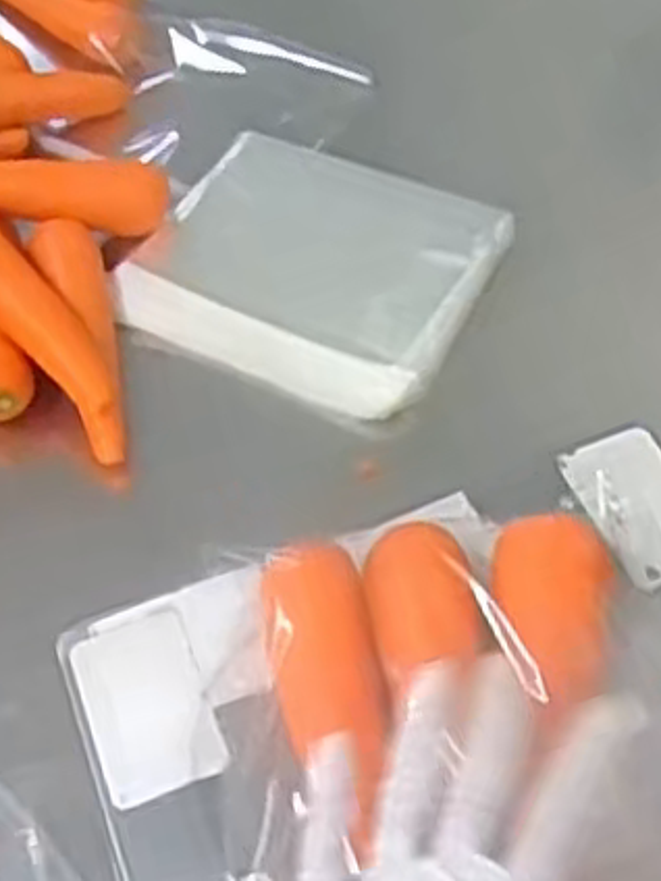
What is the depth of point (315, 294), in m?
0.856
